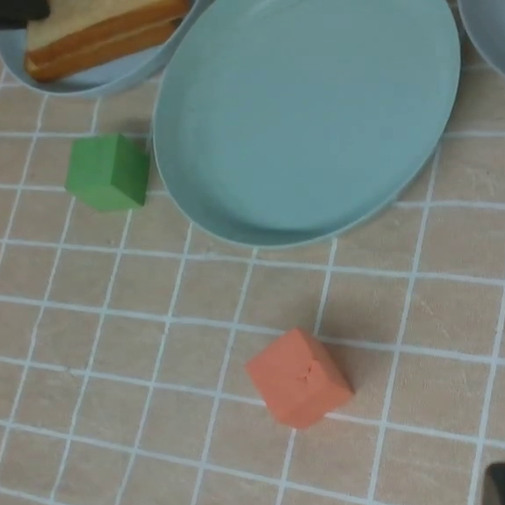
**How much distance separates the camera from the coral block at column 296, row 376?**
roughly 0.388 m

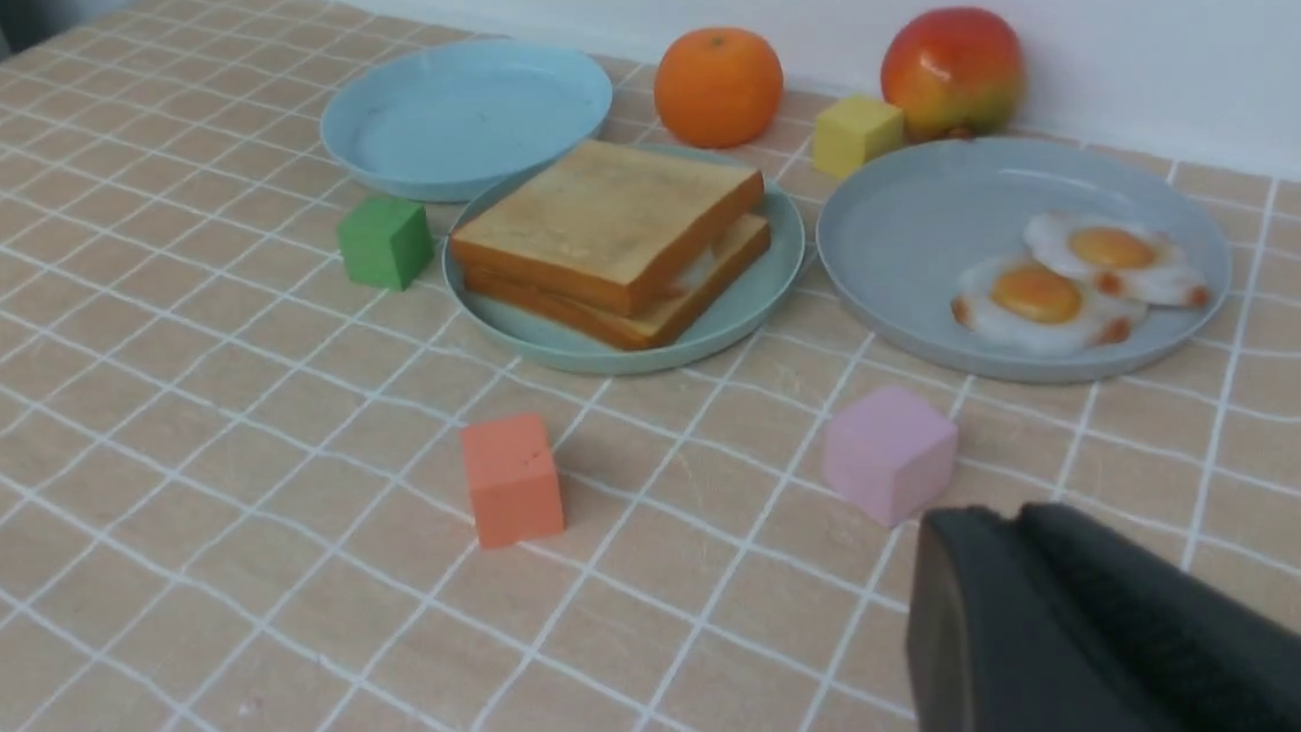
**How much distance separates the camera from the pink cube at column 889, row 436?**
roughly 0.401 m

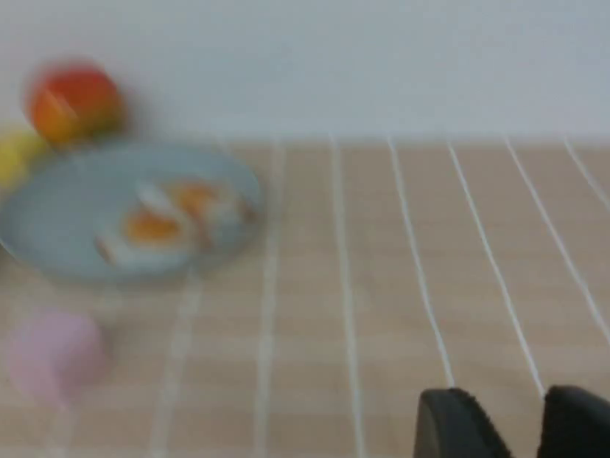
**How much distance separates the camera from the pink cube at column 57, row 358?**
roughly 0.353 m

